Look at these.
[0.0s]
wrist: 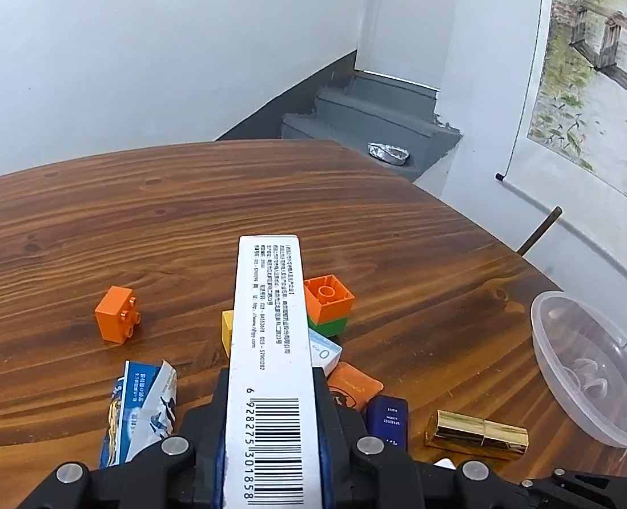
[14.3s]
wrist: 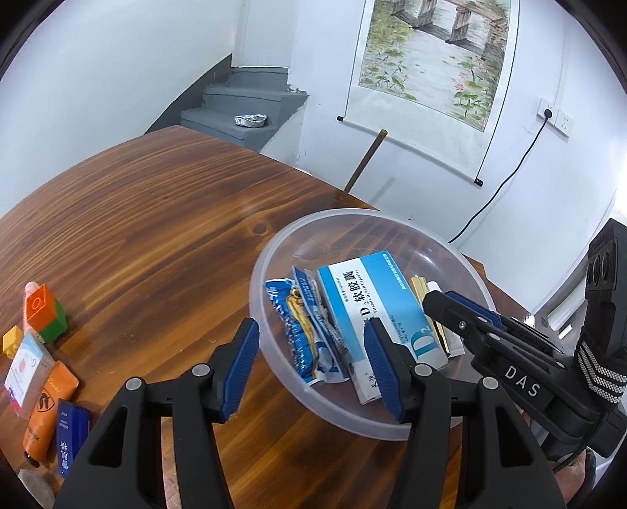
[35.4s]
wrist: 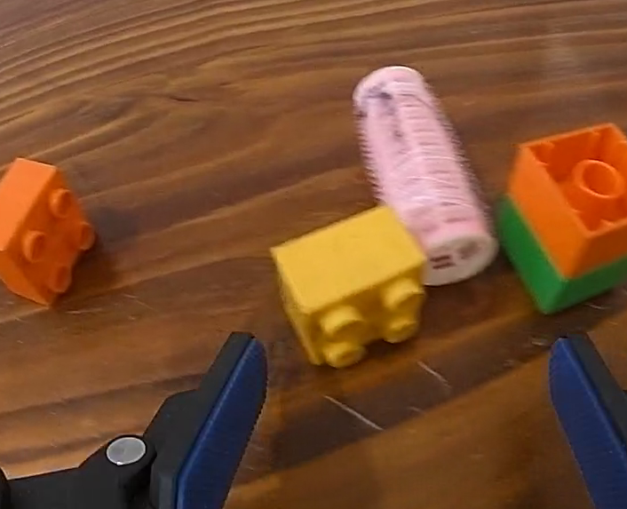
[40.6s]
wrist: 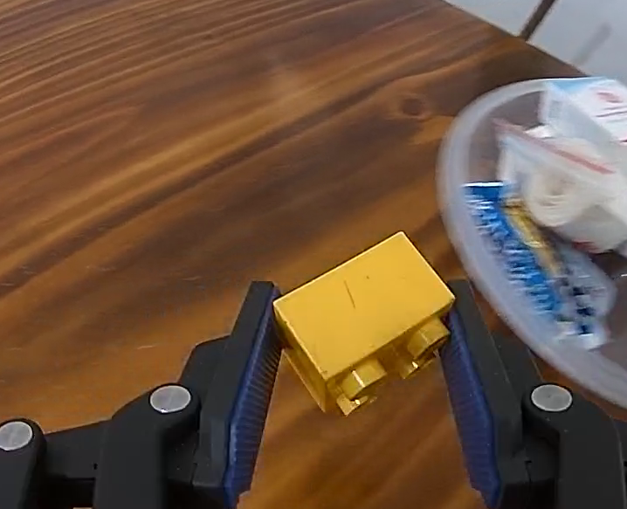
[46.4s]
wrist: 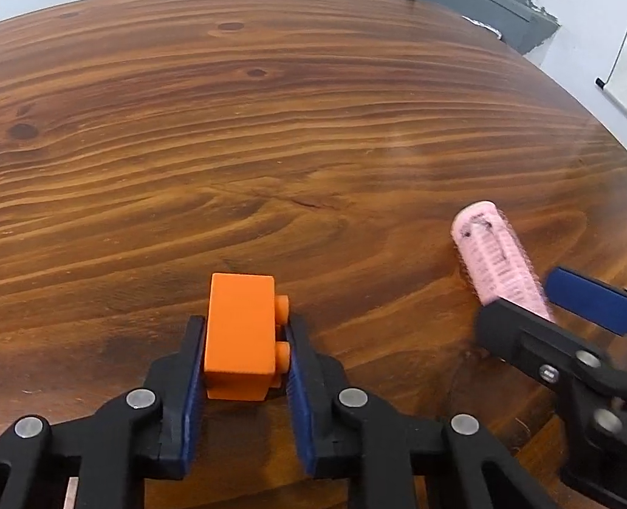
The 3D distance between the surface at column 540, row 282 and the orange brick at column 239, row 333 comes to 166mm.
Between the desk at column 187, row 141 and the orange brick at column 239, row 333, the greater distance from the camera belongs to the desk.
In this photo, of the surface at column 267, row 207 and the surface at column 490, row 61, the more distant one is the surface at column 490, row 61.
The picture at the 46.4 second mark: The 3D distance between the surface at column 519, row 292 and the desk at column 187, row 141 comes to 182mm.
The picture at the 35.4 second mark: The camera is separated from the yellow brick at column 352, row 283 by 121mm.
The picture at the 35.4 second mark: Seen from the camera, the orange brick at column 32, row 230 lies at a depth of 141mm.
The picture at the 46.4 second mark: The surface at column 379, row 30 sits 373mm from the camera.
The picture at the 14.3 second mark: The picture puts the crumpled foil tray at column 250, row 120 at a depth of 1158mm.
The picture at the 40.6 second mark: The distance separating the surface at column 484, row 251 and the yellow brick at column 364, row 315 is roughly 112mm.
